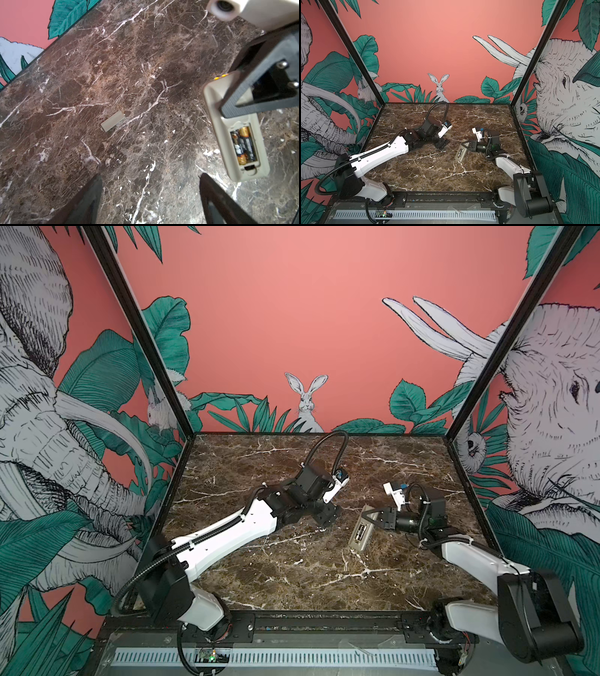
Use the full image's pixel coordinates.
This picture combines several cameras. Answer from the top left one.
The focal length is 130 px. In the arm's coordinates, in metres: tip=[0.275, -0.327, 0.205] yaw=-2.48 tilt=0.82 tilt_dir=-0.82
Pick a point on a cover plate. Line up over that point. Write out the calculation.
Cover plate: pixel (113, 121)
Where the gripper would land: (156, 165)
Gap right in the picture ≈ -0.103 m
Gap up in the picture ≈ 0.093 m
Picture right, in the arm's axes = (cos(yaw), sin(yaw)) = (cos(-2.48), sin(-2.48)) = (-0.789, -0.614)
Picture up, in the arm's axes = (-sin(yaw), cos(yaw)) = (0.614, -0.789)
Move = gap right · picture right + gap up · picture up = -0.103 · (-0.789, -0.614) + 0.093 · (0.614, -0.789) = (0.138, -0.010) m
Goal = tip + move = (0.275, -0.327) + (0.138, -0.010) = (0.413, -0.337) m
Length of the move = √(0.138² + (-0.010)²) = 0.138 m
Already lined up (within 0.02 m)? 0.138 ≥ 0.02, so no
